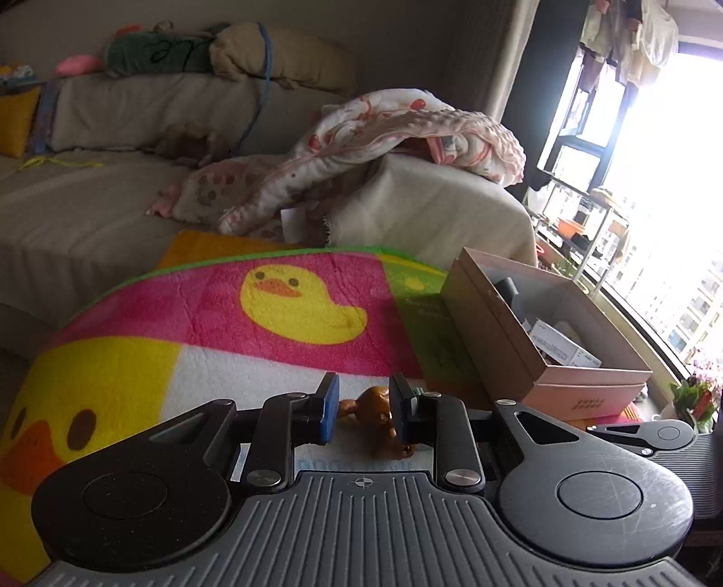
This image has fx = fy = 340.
Question: Quick one: depth of point (x=242, y=261)?
(A) 20.7 inches
(B) 32.3 inches
(C) 8.5 inches
(D) 13.3 inches
Answer: D

Question: Does point (x=381, y=249) sit beyond the 40 inches mark from the camera?
(A) Yes
(B) No
Answer: B

Question: Determine whether point (x=384, y=325) is positioned farther from the camera than point (x=469, y=181).
(A) No
(B) Yes
Answer: A

Question: In terms of distance from the camera, by what margin does point (x=232, y=61) exceed point (x=492, y=70)?
(A) 4.2 inches
(B) 8.2 inches
Answer: A

Question: Quick sanity check: point (x=310, y=331) more than 4 inches out from the camera?
(A) No
(B) Yes
Answer: B

Question: What's the as-the-crow-flies distance from point (x=384, y=325) to point (x=381, y=249)?
(A) 6.8 inches
(B) 3.8 inches
(C) 12.0 inches
(D) 21.2 inches
Answer: A

